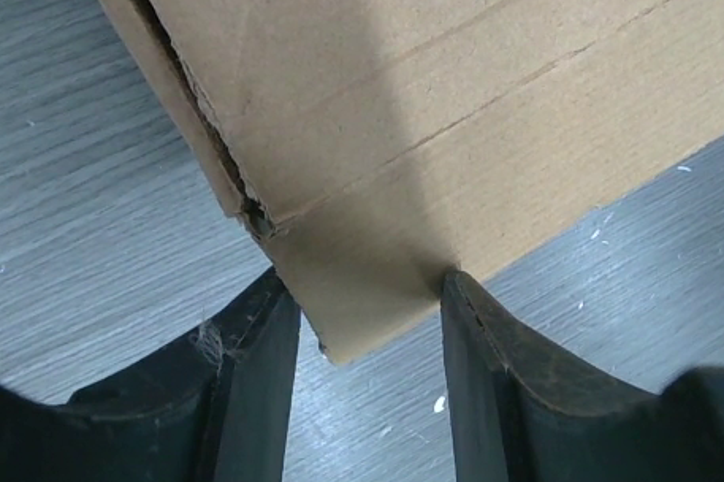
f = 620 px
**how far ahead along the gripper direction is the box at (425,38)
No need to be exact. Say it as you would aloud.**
One centimetre

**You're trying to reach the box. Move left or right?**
Right

